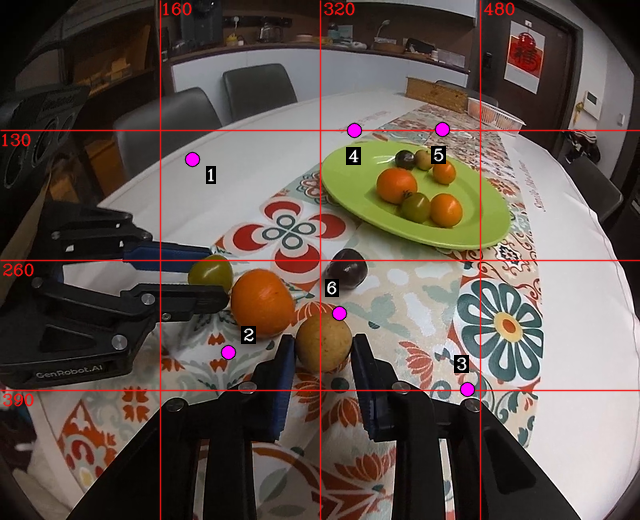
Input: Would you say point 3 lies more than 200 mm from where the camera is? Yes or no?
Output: no
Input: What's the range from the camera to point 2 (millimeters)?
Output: 139
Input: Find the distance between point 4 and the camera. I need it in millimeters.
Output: 399
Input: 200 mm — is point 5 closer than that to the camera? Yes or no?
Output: no
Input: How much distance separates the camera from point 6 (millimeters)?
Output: 158
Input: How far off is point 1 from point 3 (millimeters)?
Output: 456
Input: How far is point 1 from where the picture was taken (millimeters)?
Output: 334
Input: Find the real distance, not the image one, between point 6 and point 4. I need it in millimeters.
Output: 382
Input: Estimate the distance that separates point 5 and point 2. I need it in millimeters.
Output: 631
